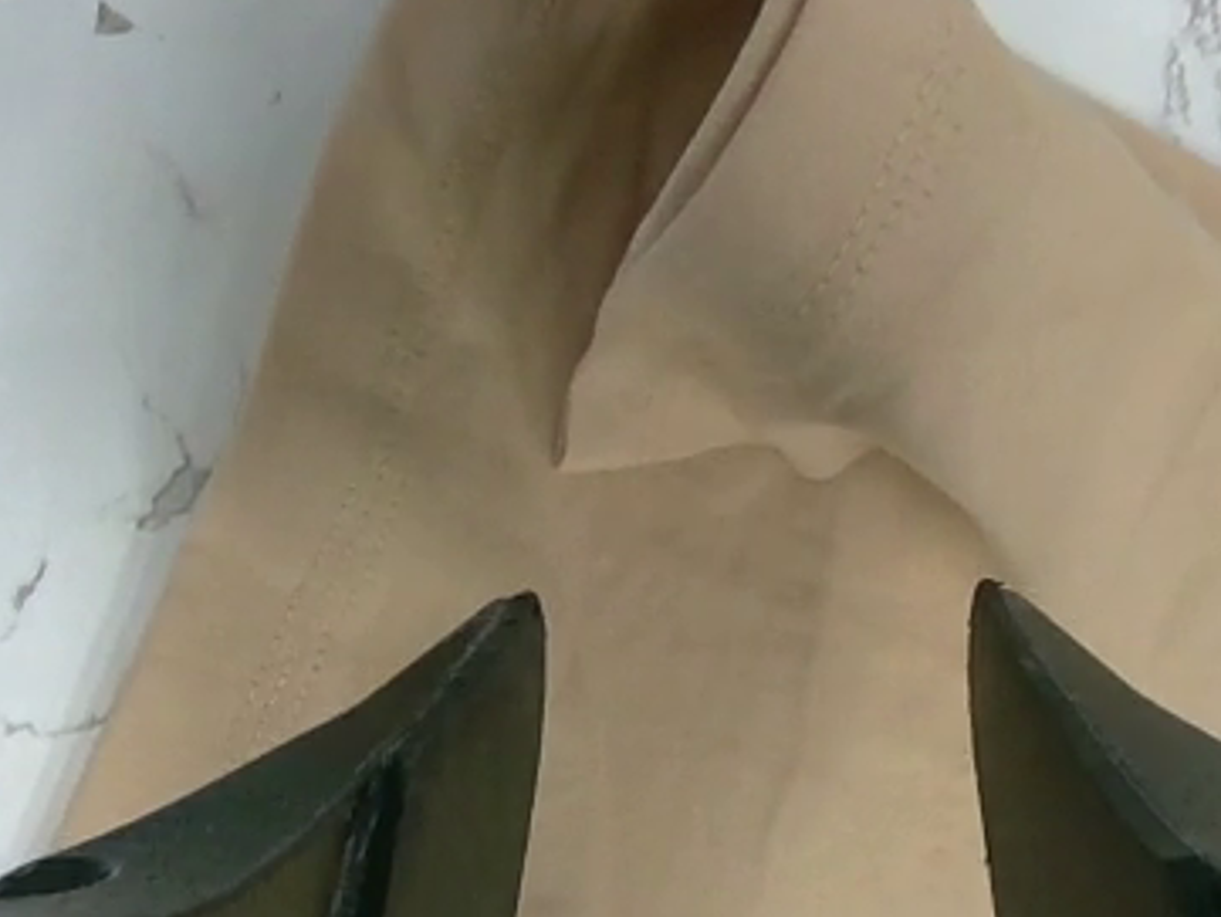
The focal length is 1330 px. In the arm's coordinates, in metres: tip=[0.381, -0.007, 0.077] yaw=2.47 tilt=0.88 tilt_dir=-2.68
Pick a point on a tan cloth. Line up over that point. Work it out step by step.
Tan cloth: pixel (728, 312)
Going straight down, the gripper lands at: (571, 543)
Offset right in the image ≈ 0.000 m
Offset up in the image ≈ 0.035 m
Image right, in the arm's axes = (cos(yaw), sin(yaw)) = (cos(2.47), sin(2.47)) = (-0.783, 0.622)
Image up, in the arm's axes = (-sin(yaw), cos(yaw)) = (-0.622, -0.783)
Move = offset right × image right + offset up × image up = 0.000 × (-0.783, 0.622) + 0.035 × (-0.622, -0.783) = (-0.022, -0.027) m
Goal = tip + move = (0.381, -0.007) + (-0.022, -0.027) = (0.359, -0.034) m
Length of the move = √((-0.022)² + (-0.027)²) = 0.035 m
Lined up before the move (within 0.02 m)? 0.035 ≥ 0.02, so no
